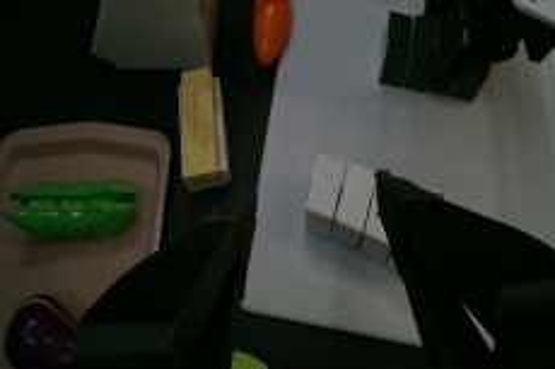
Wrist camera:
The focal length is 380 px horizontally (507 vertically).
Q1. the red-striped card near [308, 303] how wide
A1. I can't see the red-striped card here.

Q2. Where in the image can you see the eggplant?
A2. [42, 336]

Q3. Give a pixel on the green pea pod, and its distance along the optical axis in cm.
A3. [71, 206], 27.7 centimeters

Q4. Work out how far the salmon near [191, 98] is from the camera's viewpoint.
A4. This photo doesn't show any salmon.

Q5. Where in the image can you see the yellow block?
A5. [208, 129]

